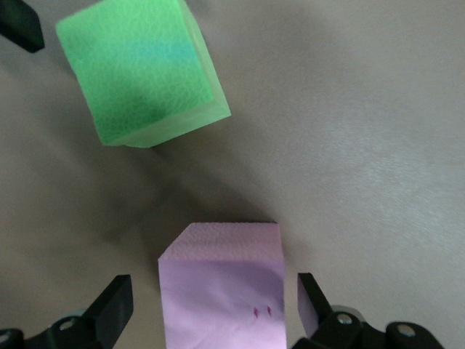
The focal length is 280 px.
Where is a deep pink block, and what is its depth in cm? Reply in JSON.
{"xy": [221, 270], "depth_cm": 12.0}
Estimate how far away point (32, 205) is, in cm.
20.3
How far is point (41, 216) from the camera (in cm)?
20.3
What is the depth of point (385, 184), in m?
0.171
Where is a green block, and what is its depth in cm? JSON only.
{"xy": [138, 54], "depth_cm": 11.6}
